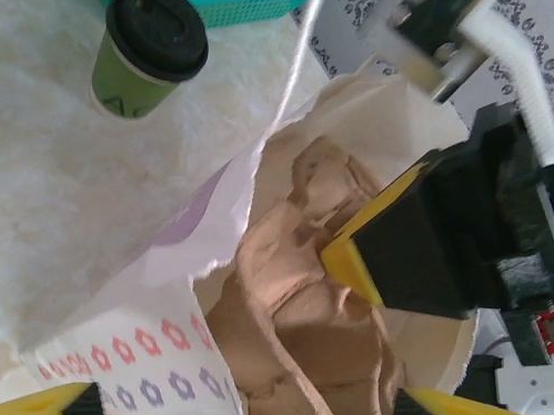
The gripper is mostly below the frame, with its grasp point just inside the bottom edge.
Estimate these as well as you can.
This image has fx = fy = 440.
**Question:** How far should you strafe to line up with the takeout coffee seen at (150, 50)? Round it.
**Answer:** left by 8 centimetres

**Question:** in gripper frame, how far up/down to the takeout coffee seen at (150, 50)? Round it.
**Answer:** up by 6 centimetres

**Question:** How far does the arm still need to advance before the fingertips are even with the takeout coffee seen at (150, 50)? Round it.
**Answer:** 30 centimetres

